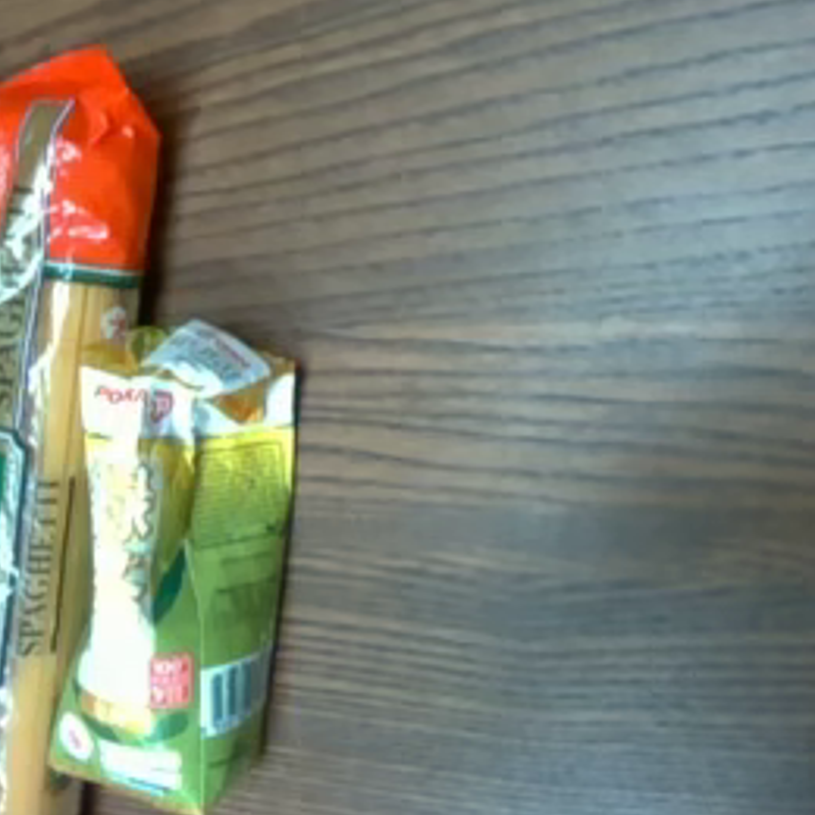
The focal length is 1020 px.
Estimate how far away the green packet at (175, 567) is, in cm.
28.9
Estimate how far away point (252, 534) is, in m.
0.304
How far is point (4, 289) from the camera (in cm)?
30.7
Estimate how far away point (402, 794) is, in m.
0.305
